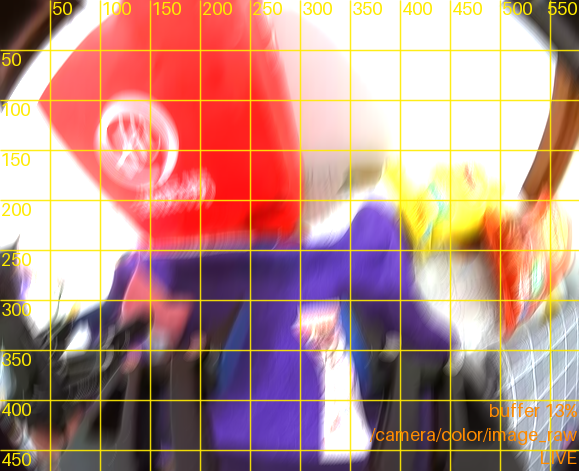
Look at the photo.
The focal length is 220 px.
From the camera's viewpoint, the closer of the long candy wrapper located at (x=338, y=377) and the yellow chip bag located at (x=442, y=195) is the long candy wrapper.
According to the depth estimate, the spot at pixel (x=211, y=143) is six inches from the camera.
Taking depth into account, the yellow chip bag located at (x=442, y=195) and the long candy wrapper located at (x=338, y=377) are seven inches apart.
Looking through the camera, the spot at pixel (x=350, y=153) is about eleven inches away.
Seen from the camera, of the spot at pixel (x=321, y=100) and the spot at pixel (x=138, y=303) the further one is the spot at pixel (x=321, y=100).
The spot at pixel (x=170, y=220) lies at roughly nine inches from the camera.
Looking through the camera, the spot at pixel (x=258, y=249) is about eight inches away.
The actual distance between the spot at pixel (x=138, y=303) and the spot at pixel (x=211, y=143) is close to six inches.
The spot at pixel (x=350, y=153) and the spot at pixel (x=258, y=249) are seven inches apart.
